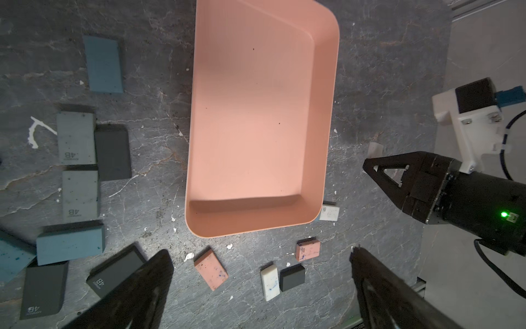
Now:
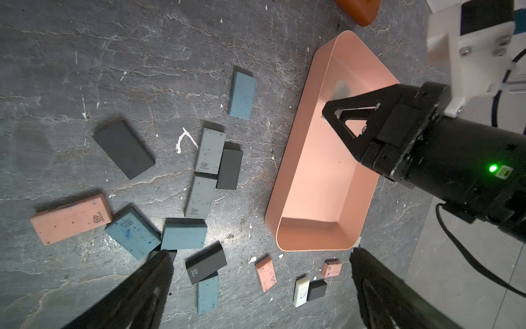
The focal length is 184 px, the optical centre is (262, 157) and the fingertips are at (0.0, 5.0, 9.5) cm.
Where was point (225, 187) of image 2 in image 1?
[113, 177]
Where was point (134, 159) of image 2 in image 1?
out of view
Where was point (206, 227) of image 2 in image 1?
[104, 229]
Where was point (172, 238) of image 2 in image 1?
[51, 249]
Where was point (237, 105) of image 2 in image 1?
[97, 77]
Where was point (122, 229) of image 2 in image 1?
out of view
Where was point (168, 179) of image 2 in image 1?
[30, 180]
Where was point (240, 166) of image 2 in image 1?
[130, 150]
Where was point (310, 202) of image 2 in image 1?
[252, 177]
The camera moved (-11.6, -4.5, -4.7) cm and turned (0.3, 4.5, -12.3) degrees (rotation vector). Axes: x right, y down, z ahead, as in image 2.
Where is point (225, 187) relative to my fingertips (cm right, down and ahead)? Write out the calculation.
Match in image 1: (113, 177)
Lens distortion: small
With the camera's turn undone = (113, 177) rotated by (-0.3, -4.5, 12.3) degrees = (86, 143)
Parallax in x = 86 − 225 = -139 px
Pixels from centre = 86 − 262 = -176 px
Depth = (focal length × move right − pixels from centre × move ahead) / parallax = (184 × (-11.6) − (-176) × (-4.7)) / (-139) = (-2134.4 − 827.2) / (-139) = -2961.6 / (-139) = 21.3 cm
Right of the camera ≈ -4.2 cm
Down from the camera ≈ 3.2 cm
From the fingertips = (right, down, depth) − fingertips = (-4.2, 3.2, 21.3) − (0.0, 5.0, 9.5) = (-4.2, -1.8, 11.8) cm
Between the fingers? no
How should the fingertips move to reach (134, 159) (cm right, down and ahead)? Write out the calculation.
Match in image 1: out of view, so can't triangulate
Depth ≈ 16.4 cm
Right of the camera = (x − centre x) × depth / focal length = (134 − 262) × 16.4 / 184 = -11.4 cm
Down from the camera = (y − centre y) × depth / focal length = (159 − 157) × 16.4 / 184 = 0.2 cm
From the fingertips = (right, down, depth) − fingertips = (-11.4, 0.2, 16.4) − (0.0, 5.0, 9.5) = (-11.4, -4.8, 6.9) cm
Between the fingers? no
